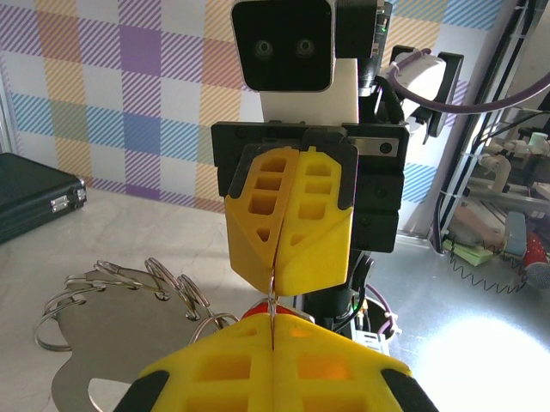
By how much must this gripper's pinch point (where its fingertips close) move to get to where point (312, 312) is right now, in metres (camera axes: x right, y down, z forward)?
(0.059, 0.114, 0.384)

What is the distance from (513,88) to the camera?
0.613m

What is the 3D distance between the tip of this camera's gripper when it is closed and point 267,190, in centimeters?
5.9

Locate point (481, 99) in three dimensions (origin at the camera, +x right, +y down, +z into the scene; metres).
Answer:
(0.399, -0.204, 0.630)

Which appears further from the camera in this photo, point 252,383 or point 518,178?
point 518,178

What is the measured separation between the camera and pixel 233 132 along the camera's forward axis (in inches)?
6.78

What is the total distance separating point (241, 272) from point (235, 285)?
0.426 meters

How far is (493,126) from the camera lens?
63.6 cm

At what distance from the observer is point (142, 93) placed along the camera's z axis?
73.4 cm

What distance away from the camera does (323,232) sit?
0.117 metres

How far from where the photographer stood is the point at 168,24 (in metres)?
0.668

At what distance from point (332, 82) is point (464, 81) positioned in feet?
2.041

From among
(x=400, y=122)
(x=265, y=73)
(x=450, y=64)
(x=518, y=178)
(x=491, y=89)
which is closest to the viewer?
(x=265, y=73)

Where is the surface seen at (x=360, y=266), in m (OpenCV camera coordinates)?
(0.115, 0.076, 0.429)

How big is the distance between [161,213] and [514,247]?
2.487ft

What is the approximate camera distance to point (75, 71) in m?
0.732

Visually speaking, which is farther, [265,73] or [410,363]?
[410,363]

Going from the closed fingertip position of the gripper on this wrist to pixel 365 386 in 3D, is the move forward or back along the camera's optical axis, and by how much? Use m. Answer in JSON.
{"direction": "back", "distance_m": 0.034}

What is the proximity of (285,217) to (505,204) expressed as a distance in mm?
1197

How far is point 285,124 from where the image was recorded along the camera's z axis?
0.567ft

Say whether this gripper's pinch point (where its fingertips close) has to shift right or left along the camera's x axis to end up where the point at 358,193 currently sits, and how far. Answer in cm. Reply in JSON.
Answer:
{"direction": "right", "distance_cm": 4.5}

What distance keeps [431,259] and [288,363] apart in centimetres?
71.0

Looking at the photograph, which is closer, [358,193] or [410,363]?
[358,193]

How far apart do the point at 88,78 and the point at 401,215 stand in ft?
2.502

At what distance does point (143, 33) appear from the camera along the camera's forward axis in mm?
680

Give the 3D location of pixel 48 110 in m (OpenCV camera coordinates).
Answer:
(-0.516, -0.226, 0.778)

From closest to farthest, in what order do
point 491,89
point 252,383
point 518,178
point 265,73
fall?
point 252,383 < point 265,73 < point 491,89 < point 518,178
